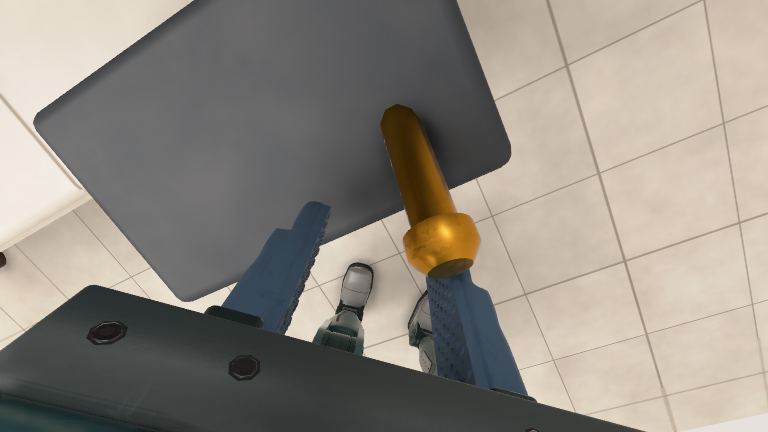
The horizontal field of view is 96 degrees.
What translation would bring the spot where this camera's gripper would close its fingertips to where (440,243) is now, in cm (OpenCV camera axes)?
(1.9, -0.3, -4.3)

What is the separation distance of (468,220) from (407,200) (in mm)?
24

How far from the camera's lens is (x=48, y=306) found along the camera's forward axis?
1317 millimetres

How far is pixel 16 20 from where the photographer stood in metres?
0.23

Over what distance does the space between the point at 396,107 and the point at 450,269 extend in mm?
72

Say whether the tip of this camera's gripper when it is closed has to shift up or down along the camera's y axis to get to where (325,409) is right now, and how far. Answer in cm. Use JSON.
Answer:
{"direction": "down", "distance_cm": 1.8}

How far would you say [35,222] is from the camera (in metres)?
0.30

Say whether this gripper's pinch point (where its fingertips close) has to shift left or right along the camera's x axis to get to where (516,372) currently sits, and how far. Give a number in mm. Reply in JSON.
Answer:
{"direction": "right", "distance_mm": 36}

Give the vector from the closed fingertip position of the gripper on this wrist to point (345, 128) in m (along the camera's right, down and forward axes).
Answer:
(-0.015, -0.049, 0.000)

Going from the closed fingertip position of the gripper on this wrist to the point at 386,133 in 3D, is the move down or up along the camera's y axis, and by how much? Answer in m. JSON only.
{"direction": "up", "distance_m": 0.046}

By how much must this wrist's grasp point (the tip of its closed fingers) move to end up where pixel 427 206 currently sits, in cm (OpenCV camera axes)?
(1.7, -1.5, -3.2)

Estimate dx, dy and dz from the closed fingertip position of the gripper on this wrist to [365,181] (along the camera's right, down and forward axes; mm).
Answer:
(-7, -27, 9)

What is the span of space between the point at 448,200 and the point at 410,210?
14 millimetres

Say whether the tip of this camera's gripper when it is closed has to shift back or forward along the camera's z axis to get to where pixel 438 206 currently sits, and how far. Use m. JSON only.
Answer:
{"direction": "back", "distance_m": 0.033}

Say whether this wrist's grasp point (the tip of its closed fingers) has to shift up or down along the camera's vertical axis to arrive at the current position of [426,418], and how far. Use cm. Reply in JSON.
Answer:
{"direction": "down", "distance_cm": 2.1}

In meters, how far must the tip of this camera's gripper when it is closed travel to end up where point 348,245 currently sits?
0.96

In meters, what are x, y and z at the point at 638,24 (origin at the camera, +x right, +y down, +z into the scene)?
(0.586, -0.441, 0.807)

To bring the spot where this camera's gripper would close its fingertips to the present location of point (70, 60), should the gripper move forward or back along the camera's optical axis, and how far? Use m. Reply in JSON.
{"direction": "forward", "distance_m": 0.087}

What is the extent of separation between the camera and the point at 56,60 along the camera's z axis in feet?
0.79

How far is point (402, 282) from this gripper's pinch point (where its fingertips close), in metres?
1.01
